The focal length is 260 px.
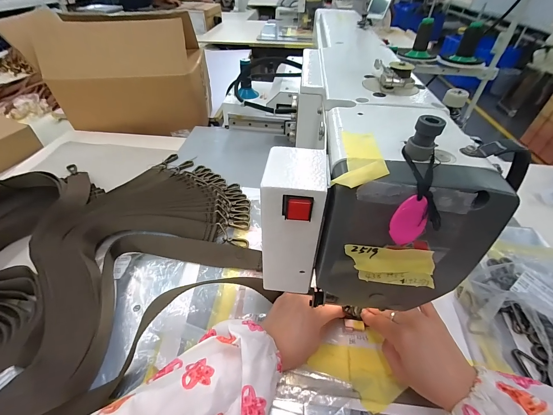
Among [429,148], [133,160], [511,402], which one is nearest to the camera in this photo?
[429,148]

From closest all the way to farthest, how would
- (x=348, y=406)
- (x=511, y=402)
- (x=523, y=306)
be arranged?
(x=511, y=402) → (x=348, y=406) → (x=523, y=306)

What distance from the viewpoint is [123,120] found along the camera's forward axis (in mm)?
733

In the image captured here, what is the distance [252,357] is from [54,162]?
0.67 meters

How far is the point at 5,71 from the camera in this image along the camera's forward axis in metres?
1.33

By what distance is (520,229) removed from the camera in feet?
1.59

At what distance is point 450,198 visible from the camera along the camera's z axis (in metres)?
0.15

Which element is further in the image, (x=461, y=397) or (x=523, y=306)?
(x=523, y=306)

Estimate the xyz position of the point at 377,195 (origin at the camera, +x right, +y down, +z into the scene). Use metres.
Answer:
(0.062, -0.008, 0.159)

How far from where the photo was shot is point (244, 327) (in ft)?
0.91

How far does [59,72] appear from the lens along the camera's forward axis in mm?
650

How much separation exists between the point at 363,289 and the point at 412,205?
0.10m

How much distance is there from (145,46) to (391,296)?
778mm

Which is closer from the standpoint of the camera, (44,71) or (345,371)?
(345,371)

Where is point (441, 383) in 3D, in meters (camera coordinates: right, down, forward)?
(0.155, 0.165, 0.243)

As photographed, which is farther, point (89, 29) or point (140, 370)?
point (89, 29)

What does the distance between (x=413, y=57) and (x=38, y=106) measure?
4.413ft

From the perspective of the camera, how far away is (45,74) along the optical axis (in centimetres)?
64.6

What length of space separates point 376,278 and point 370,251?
0.03 m

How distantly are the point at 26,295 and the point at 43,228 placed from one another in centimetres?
12.9

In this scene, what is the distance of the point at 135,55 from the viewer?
66.2cm

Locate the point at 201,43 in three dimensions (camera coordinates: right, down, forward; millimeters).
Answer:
(-515, -1135, 1786)

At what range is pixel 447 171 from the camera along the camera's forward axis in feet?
0.53
